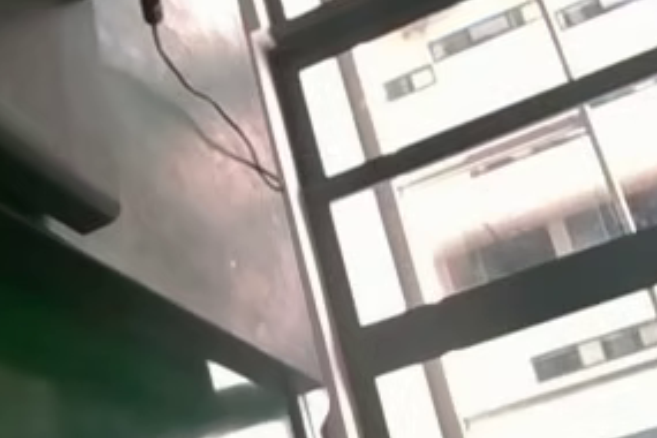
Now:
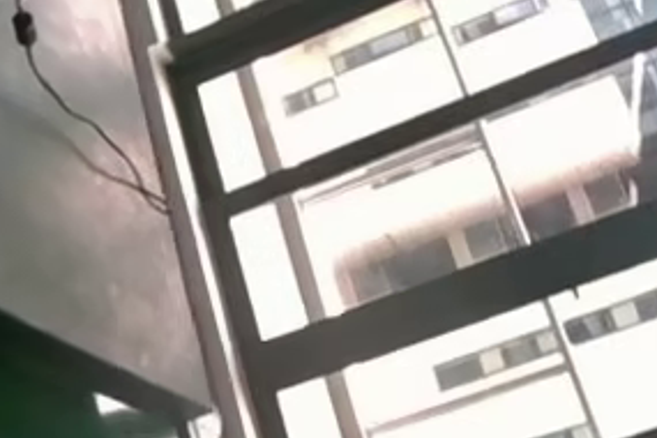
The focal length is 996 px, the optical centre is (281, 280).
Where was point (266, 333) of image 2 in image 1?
[364, 318]
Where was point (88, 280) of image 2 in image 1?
[208, 253]
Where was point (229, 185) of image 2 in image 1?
[329, 171]
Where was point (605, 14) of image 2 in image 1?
out of view
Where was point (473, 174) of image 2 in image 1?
[576, 160]
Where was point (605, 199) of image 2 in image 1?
out of view
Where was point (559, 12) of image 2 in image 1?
out of view
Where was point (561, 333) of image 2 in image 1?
out of view
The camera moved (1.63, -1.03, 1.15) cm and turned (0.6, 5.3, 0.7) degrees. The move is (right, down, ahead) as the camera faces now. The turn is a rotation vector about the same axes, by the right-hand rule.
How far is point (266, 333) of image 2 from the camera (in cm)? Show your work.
Same point in image 1: (364, 318)
Lens distortion: small
Without the rotation = (364, 318) rotated by (-0.6, -5.3, -0.7) degrees = (272, 328)
Parallax in x = 272 − 266 = 6 px, too small to triangulate
Depth ≈ 360.8 cm
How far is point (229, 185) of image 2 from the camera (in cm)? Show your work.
Same point in image 1: (329, 171)
Lens distortion: small
Without the rotation = (329, 171) rotated by (-0.6, -5.3, -0.7) degrees = (236, 182)
Parallax in x = 236 − 229 = 7 px, too small to triangulate
Depth ≈ 384.5 cm
